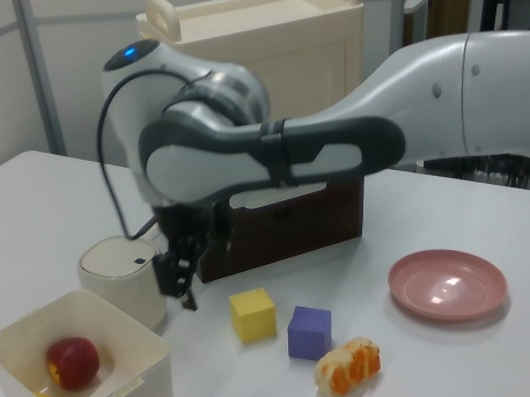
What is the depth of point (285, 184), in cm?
66.4
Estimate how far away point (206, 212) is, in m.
0.866
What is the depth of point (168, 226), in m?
0.864
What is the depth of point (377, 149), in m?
0.621
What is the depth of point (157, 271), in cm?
88.0
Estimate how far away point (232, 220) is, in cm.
96.3
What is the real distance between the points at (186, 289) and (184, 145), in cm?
28.7
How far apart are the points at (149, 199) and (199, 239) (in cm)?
10.2
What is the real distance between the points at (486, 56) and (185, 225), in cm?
39.9
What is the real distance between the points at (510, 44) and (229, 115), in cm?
26.2
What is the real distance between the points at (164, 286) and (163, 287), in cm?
0.2
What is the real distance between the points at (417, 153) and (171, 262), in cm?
34.7
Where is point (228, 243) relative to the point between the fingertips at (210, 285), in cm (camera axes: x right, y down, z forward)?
2.5, -5.7, -0.2
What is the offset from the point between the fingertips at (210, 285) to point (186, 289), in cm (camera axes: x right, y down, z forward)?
-2.8, 0.2, -6.4
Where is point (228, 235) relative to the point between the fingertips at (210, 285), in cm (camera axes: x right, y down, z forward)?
2.5, -6.8, -0.5
